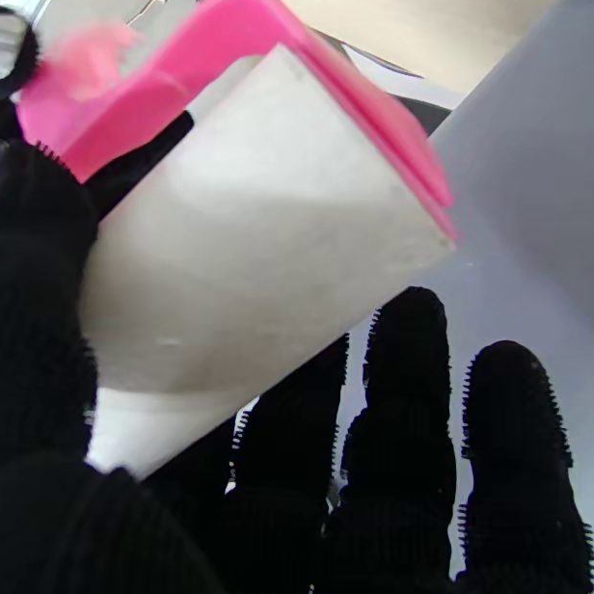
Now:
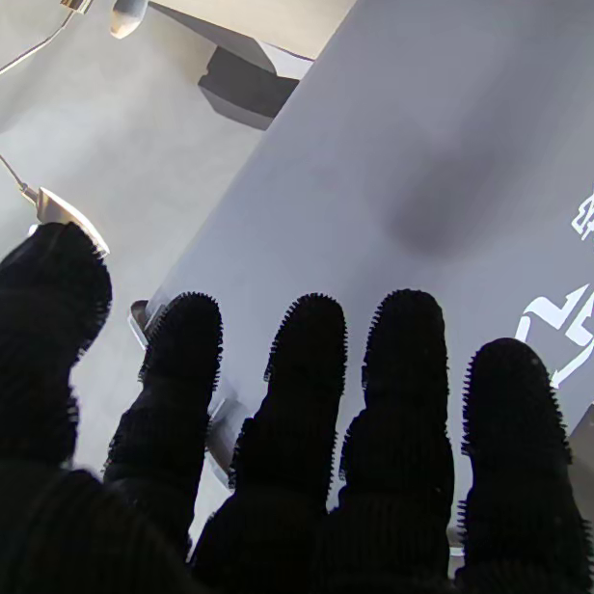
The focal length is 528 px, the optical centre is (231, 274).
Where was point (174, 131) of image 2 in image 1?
hidden
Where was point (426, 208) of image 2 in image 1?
out of view
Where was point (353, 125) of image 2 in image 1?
[531, 169]
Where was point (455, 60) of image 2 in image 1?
out of view
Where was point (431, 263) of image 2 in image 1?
out of view
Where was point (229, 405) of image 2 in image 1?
hidden
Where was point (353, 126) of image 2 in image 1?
[531, 171]
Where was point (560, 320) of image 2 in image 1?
out of view
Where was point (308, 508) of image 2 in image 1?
on the gripper
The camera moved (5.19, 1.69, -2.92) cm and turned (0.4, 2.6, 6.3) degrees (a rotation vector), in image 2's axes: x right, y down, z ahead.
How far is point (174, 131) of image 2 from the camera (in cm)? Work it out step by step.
In image 1: hidden, so can't triangulate
Depth by eye ≈ 81.5 cm
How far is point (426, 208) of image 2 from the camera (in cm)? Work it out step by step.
In image 1: out of view, so can't triangulate
Depth by eye ≈ 21.4 cm
